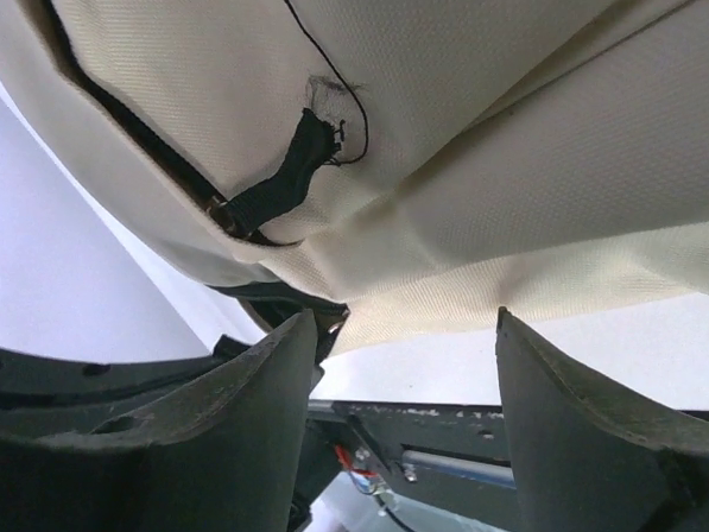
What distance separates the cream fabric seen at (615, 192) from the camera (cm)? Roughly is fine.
11 cm from the camera.
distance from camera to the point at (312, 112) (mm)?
141 mm, roughly.
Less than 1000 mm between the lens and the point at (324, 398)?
Yes.
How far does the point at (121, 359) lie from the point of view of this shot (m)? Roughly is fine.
0.77 m or so.
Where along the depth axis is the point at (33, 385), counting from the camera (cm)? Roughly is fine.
The camera is 19 cm from the point at (33, 385).
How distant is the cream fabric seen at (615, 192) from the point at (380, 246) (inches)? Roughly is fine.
Straight line: 3 in.
